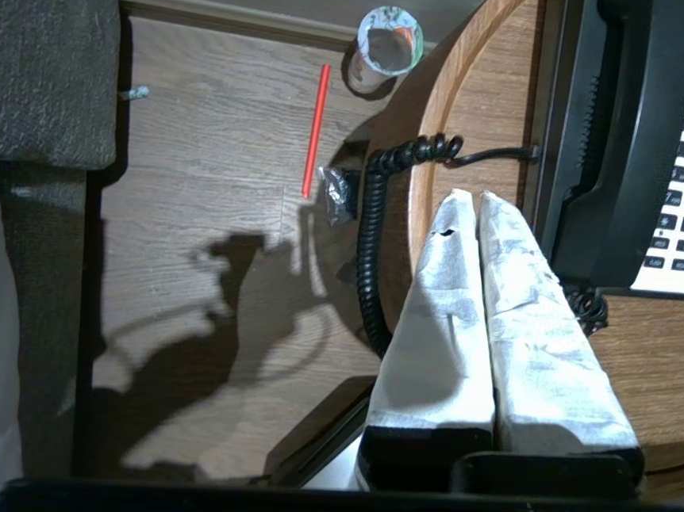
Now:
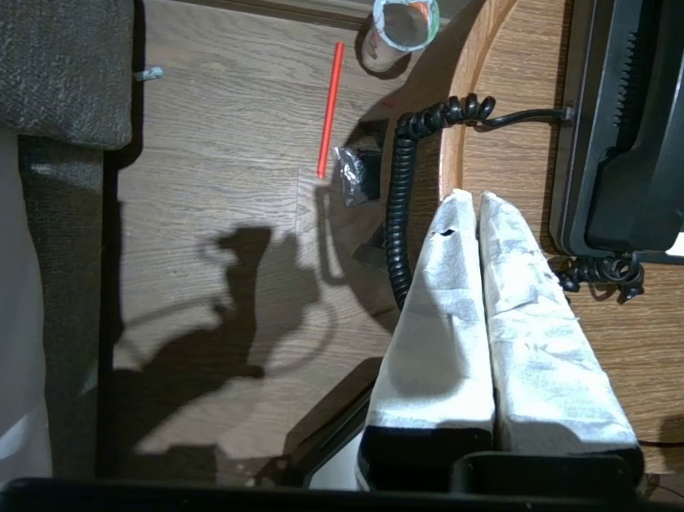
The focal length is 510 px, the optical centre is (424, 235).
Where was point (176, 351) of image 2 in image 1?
[157, 370]
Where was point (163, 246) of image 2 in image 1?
[146, 265]
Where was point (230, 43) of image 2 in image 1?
[217, 64]
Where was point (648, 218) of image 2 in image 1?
[610, 254]
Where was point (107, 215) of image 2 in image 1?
[89, 234]
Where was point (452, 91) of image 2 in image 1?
[422, 130]
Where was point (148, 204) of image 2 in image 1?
[132, 222]
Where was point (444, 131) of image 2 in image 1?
[414, 168]
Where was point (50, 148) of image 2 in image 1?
[31, 171]
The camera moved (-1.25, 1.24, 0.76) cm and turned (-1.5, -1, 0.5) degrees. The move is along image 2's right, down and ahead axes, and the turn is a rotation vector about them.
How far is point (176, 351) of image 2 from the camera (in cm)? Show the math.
In image 1: (157, 370)
Lens distortion: small
Without the rotation = (157, 370) rotated by (1.5, 1, -0.5) degrees = (171, 357)
Disparity in y = 357 − 351 = 6 px, too small to triangulate
Estimated depth ≈ 81.8 cm
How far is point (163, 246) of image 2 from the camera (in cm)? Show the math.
In image 1: (146, 265)
Lens distortion: small
Without the rotation = (146, 265) rotated by (1.5, 1, -0.5) degrees = (158, 254)
Disparity in y = 254 − 246 = 8 px, too small to triangulate
Estimated depth ≈ 80.9 cm
